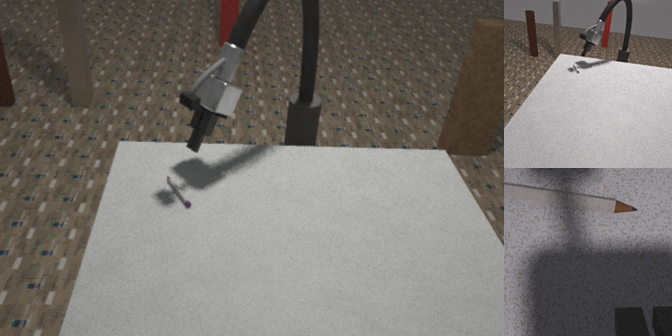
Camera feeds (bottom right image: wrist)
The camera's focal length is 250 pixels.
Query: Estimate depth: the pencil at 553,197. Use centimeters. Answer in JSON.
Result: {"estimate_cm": 16.6}
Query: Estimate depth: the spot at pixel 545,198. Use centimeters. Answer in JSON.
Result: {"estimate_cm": 16.6}
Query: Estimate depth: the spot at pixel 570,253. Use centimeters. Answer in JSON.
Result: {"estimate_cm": 17.1}
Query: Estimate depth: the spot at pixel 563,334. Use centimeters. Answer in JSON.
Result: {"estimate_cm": 16.7}
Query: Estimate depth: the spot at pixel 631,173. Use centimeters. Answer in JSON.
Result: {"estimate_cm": 17.4}
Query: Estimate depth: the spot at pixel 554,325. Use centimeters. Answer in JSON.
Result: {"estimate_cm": 16.8}
